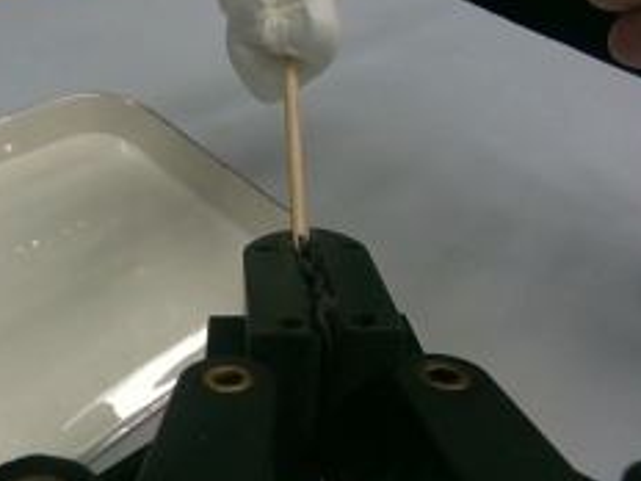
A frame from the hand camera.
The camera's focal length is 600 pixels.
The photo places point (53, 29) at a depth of 13.6in.
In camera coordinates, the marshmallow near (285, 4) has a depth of 4.1in.
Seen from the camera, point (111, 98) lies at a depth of 10.8in.
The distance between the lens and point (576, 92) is 17.2in.
